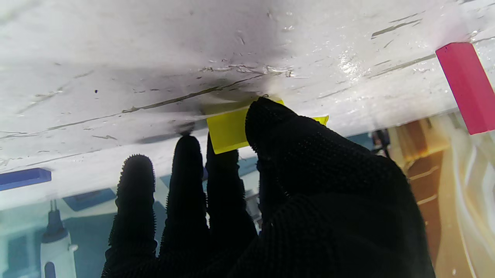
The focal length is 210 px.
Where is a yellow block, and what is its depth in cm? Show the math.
Position in the image: (226, 124)
Opposite edges: (226, 113), (235, 149)
Size in pixels = √((235 - 226)² + (149 - 113)²) = 37 px
Actual size ≈ 1.7 cm
Distance from the camera = focal length × actual size / size in pixels = 210 × 1.7 / 37 = 9.6 cm
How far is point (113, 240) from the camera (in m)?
0.093
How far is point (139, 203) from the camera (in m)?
0.101
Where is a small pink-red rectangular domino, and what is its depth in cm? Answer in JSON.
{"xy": [470, 84], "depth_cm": 9.4}
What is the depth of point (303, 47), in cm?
6.8
